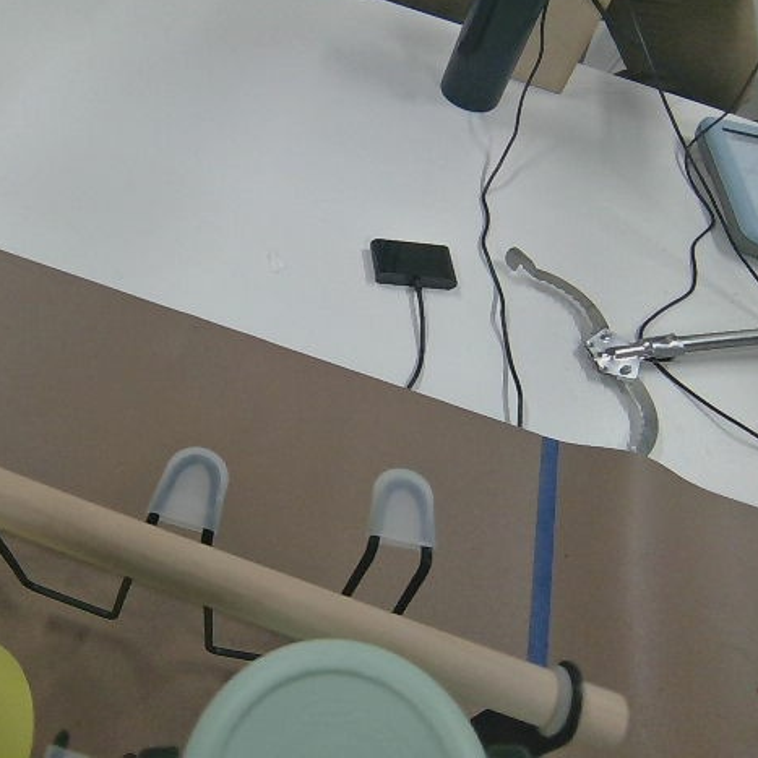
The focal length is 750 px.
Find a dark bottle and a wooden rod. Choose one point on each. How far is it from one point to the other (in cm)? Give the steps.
Dark bottle: at (508, 4), depth: about 76.1 cm
Wooden rod: at (486, 677), depth: about 18.3 cm
Gap across the image: about 48.2 cm
Depth gap = 76.1 - 18.3 = 57.8 cm
Total distance = sqrt(gap across the image^2 + depth gap^2) = sqrt(48.2^2 + 57.8^2) = 75.3 cm
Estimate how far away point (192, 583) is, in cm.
18.7
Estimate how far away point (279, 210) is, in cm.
69.3
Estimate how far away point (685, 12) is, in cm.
98.9
